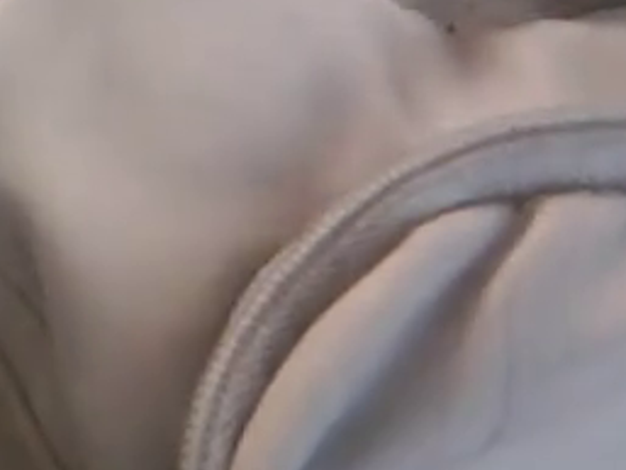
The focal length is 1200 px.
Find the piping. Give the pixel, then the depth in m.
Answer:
(235,381), 0.118 m

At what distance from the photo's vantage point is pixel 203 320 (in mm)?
130

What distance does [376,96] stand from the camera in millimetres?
151

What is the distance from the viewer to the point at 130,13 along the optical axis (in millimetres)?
147

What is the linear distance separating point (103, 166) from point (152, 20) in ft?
0.067

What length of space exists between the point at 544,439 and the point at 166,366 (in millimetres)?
54

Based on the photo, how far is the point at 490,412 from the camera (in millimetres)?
150

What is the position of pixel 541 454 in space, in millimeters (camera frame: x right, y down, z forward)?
(29, 28, 155)

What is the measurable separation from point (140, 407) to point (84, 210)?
25 millimetres

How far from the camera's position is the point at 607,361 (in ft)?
0.526

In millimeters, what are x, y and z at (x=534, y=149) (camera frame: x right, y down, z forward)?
(27, -10, 150)

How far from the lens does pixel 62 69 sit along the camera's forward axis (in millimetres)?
144

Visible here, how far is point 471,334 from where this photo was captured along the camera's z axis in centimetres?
14.7

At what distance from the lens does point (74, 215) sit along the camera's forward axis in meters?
0.135

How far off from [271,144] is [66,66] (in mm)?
27
